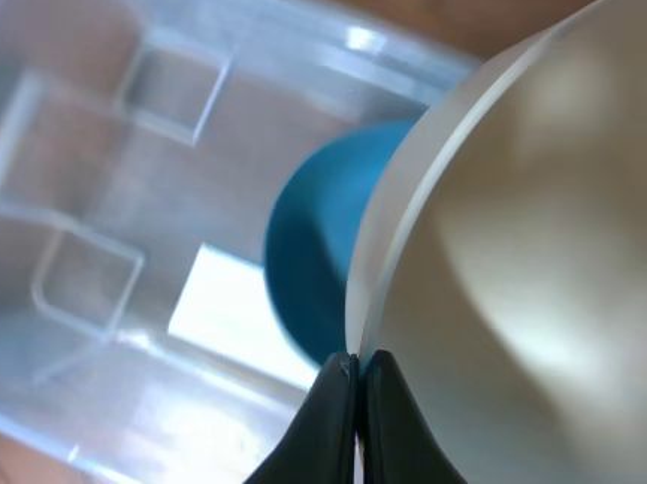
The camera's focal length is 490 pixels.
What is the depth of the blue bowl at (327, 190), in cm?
30.5
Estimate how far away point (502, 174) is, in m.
0.159
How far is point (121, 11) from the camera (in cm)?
35.5
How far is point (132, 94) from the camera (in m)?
0.402
